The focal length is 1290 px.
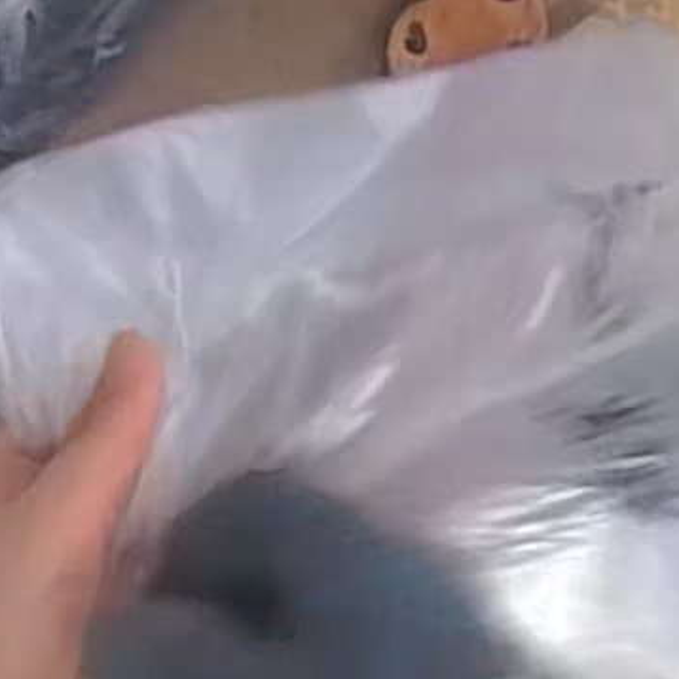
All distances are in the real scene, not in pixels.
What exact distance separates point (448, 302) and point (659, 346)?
0.252 feet

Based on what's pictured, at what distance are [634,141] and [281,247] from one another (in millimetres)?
136

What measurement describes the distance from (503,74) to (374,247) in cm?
9.6

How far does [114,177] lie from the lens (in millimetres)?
342

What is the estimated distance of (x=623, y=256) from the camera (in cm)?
41.4

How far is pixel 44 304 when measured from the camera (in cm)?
32.1

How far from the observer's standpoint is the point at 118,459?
324 millimetres

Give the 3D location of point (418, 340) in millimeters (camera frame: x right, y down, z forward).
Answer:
(24, 0, 390)

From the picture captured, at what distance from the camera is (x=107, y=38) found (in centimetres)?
57.9

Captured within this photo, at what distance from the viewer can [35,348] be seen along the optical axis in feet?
1.046

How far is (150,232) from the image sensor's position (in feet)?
1.127

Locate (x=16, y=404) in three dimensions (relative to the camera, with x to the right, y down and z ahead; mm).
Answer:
(-80, 16, 316)

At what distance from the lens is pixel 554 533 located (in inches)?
16.03

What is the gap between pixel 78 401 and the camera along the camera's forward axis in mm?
323

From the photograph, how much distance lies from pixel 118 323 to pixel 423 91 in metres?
0.149

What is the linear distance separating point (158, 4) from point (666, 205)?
28.5 cm

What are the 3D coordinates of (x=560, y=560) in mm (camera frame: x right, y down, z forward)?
(68, 68, 407)

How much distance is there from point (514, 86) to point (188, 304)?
156 millimetres
